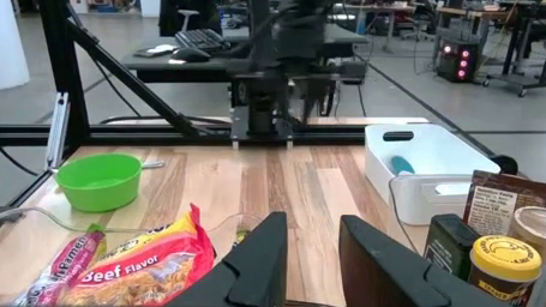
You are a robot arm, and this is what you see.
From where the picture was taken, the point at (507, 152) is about 117.2 in away.
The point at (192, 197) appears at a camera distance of 23.8 in.
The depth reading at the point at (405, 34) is 225.8 in.
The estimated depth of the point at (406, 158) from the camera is 26.9 in.
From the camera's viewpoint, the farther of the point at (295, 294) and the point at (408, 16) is the point at (408, 16).
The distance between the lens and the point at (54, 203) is 22.8 in.
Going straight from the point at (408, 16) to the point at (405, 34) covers 12.8 in.
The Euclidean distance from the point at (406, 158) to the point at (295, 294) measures 14.5 in.
